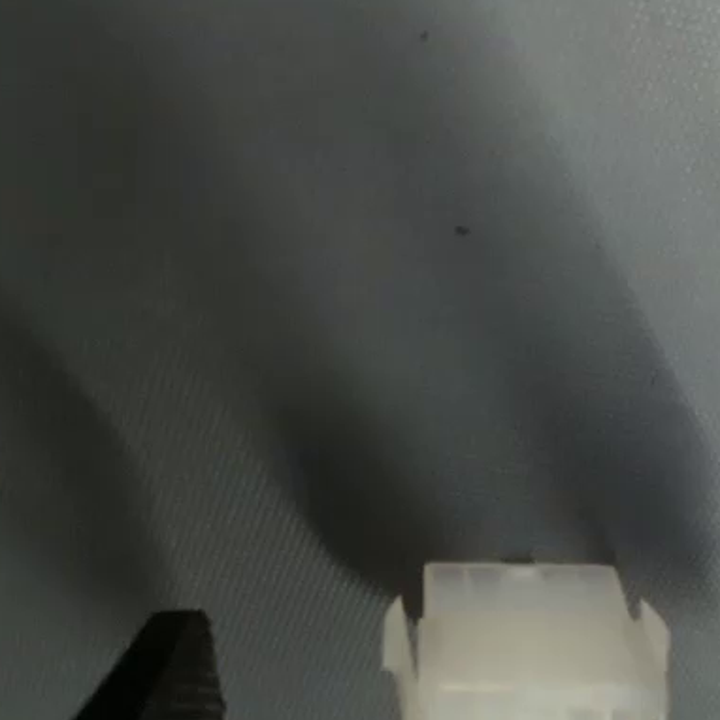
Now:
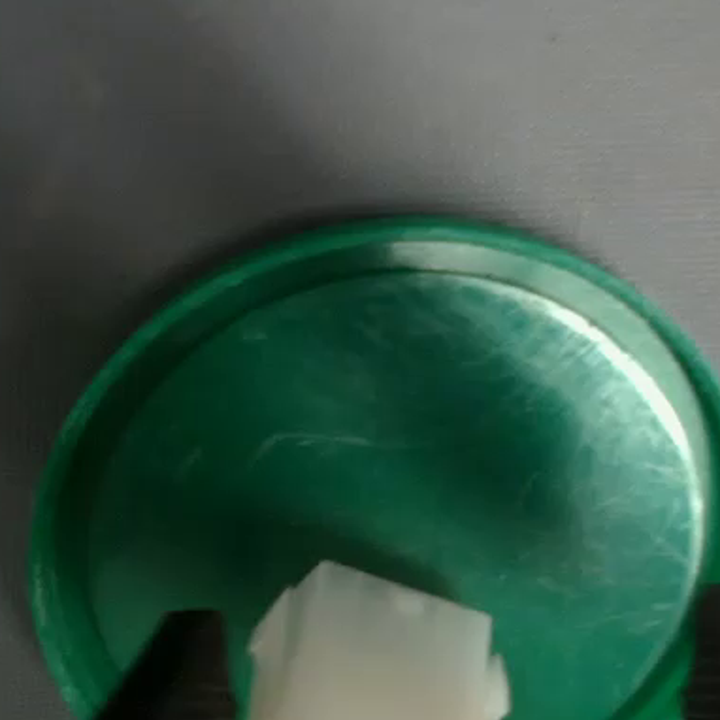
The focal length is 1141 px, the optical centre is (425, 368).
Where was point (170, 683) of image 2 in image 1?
on the gripper
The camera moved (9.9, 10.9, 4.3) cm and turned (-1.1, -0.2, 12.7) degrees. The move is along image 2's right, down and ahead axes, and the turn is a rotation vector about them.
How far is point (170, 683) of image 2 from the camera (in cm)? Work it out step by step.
In image 1: it moves with the camera, so can't triangulate
Depth by eye: about 14.1 cm
